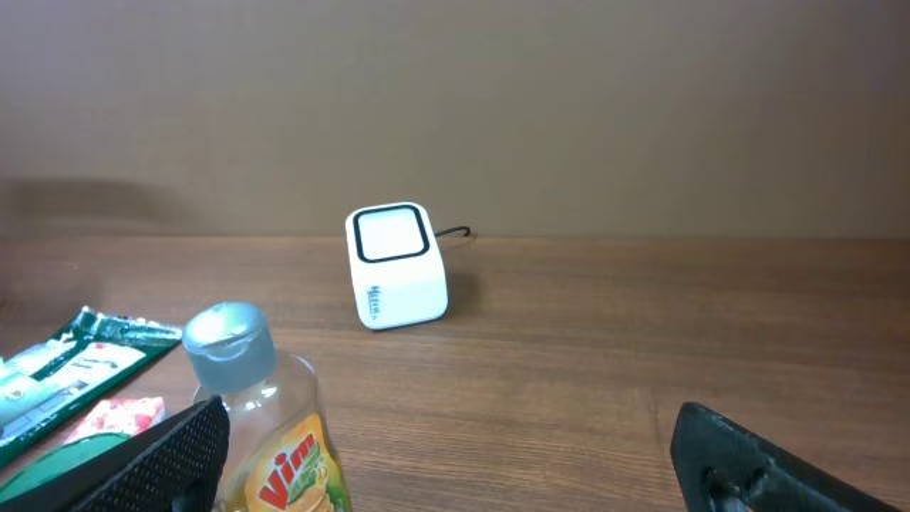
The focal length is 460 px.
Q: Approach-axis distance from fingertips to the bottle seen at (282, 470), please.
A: Approx. 6.4 cm.
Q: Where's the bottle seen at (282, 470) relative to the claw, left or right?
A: Should be left.
